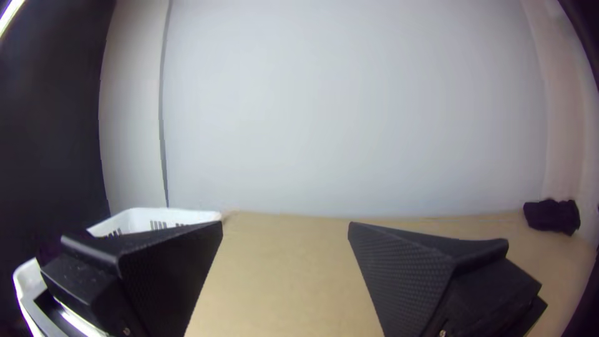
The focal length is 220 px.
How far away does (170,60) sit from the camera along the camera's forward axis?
0.706 meters

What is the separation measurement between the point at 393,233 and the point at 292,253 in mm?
357

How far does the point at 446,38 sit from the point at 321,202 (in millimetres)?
765

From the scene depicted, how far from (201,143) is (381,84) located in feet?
2.111

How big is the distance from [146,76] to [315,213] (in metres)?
0.911

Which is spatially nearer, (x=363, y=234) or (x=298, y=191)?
(x=363, y=234)

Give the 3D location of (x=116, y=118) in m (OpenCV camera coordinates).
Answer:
(-0.850, -0.273, 0.824)

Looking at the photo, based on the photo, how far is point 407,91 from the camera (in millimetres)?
565

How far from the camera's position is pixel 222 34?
2.131 ft

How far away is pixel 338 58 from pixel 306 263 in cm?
58.3

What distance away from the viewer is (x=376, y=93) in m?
0.589

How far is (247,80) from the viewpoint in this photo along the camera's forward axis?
0.663 m

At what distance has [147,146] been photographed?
0.807 meters

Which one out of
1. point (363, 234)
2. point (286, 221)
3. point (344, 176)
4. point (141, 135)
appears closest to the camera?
point (363, 234)

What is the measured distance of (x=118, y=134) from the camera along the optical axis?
837 millimetres

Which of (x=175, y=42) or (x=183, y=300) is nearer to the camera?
(x=183, y=300)

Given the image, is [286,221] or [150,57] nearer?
[286,221]

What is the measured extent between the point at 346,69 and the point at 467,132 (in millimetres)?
481

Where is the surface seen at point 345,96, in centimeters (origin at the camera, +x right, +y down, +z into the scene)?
(18.8, -23.3, 61.1)

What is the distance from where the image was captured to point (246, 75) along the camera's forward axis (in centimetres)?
66.0

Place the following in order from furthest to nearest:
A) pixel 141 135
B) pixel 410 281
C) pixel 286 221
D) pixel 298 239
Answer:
pixel 141 135
pixel 286 221
pixel 298 239
pixel 410 281

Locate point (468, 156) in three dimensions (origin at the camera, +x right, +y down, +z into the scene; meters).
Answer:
(0.652, -0.056, 0.551)

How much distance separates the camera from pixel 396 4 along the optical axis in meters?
0.508
